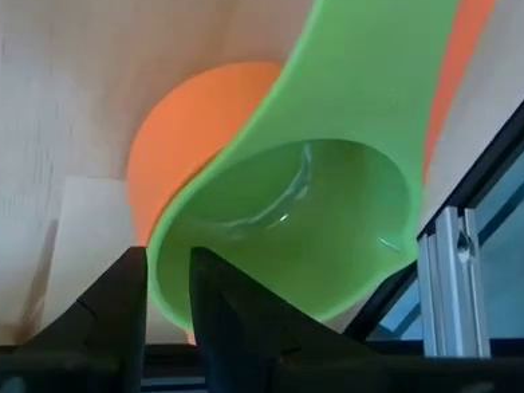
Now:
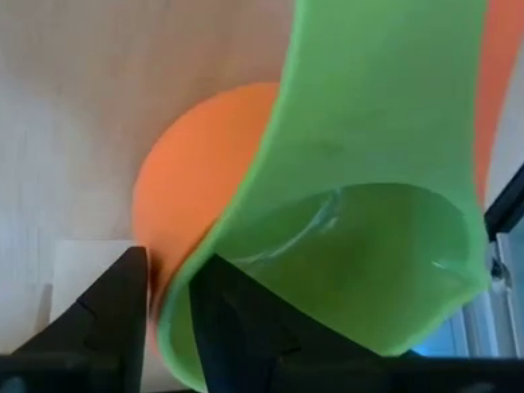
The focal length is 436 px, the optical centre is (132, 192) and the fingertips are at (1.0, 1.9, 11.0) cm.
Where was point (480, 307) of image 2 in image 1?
[446, 276]
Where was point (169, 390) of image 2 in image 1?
[163, 341]
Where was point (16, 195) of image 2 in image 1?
[35, 126]
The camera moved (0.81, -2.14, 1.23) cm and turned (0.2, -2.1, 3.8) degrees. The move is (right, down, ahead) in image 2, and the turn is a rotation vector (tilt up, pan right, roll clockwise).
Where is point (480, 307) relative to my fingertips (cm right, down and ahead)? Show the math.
Match in image 1: (446, 276)
Lens distortion: small
Without the rotation = (446, 276) rotated by (-0.2, 2.1, -3.8) degrees = (476, 258)
Disparity in y = 258 - 307 = -49 px
Pixels from centre = 258 - 192 = 66 px
Depth = (focal length * move down - pixels from centre * move ahead) / disparity = (436 * (-2.14) - 66 * 1.23) / (-49) = (-933.04 - 81.18) / (-49) = -1014.22 / (-49) = 20.7 cm
Right of the camera: about 16.8 cm
Down from the camera: about 5.5 cm
Offset = (right, down, depth) - fingertips = (16.8, 5.5, 20.7) - (1.0, 1.9, 11.0) = (15.8, 3.6, 9.7) cm
Between the fingers? no
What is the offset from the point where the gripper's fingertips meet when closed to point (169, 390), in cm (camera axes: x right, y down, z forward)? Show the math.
Match in image 1: (163, 341)
Lens distortion: small
Without the rotation = (163, 341) rotated by (-0.2, 2.1, -3.8) degrees = (189, 340)
Disparity in y = 340 - 390 = -50 px
Pixels from centre = 340 - 192 = 148 px
Depth = (focal length * move down - pixels from centre * move ahead) / disparity = (436 * (-2.14) - 148 * 1.23) / (-50) = (-933.04 - 182.04) / (-50) = -1115.08 / (-50) = 22.3 cm
Right of the camera = (x - centre x) * depth / focal length = (169 - 132) * 22.3 / 436 = 1.9 cm
Down from the camera = (y - centre y) * depth / focal length = (390 - 192) * 22.3 / 436 = 10.1 cm
Offset = (right, down, depth) - fingertips = (1.9, 10.1, 22.3) - (1.0, 1.9, 11.0) = (0.9, 8.2, 11.3) cm
Between the fingers? no
